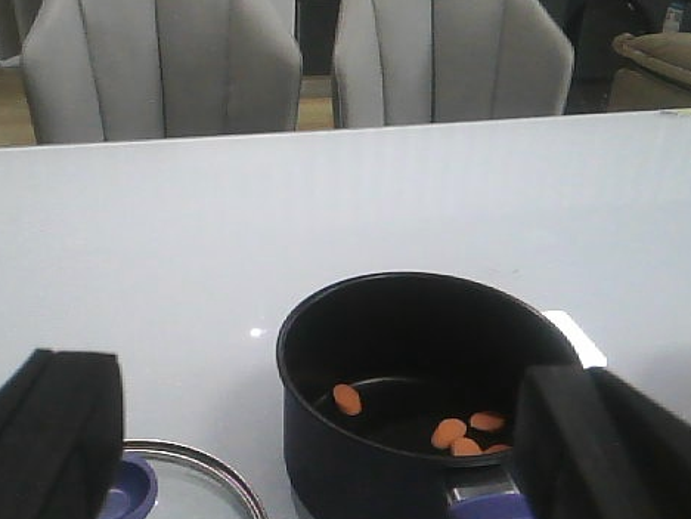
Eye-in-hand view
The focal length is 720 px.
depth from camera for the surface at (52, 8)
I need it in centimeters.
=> It's roughly 119.5 centimeters from the lens.
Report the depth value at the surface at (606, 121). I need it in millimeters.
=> Maybe 1036 millimeters.
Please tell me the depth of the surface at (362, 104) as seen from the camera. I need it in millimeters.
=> I'd estimate 1327 millimeters.
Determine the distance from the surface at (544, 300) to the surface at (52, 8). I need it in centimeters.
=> Around 98.4 centimeters, point to point.
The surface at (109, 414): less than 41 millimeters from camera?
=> no
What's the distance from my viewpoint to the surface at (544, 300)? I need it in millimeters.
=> 627 millimeters.
